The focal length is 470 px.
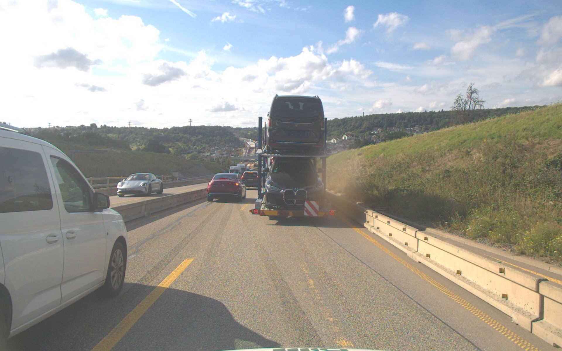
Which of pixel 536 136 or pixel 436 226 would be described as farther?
pixel 536 136

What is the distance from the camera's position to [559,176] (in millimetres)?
16302

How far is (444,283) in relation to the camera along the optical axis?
6.55 m

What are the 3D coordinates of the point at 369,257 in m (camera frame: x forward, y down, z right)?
(8.70, 1.49, 1.54)

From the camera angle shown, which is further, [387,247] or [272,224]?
[272,224]

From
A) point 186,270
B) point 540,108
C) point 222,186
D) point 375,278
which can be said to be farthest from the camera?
point 540,108

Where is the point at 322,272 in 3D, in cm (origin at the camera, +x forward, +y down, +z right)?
(736, 149, 57)

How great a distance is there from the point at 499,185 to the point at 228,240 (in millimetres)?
12554

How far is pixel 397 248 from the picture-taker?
961 centimetres

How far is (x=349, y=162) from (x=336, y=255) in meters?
68.6

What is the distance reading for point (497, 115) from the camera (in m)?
39.9

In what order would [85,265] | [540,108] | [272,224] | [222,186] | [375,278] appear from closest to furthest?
1. [85,265]
2. [375,278]
3. [272,224]
4. [222,186]
5. [540,108]

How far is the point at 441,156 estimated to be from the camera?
36.1 metres

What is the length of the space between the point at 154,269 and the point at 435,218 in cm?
942

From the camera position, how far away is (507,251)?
9008 millimetres

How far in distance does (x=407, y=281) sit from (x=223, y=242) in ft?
15.8

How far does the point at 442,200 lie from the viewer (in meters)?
14.9

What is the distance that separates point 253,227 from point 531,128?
2326cm

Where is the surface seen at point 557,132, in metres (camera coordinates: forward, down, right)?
(25.67, -2.08, 14.78)

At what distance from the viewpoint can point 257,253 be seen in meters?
9.04

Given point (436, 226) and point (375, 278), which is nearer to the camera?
point (375, 278)

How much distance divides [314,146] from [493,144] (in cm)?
1708

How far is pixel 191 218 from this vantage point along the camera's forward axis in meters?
15.7
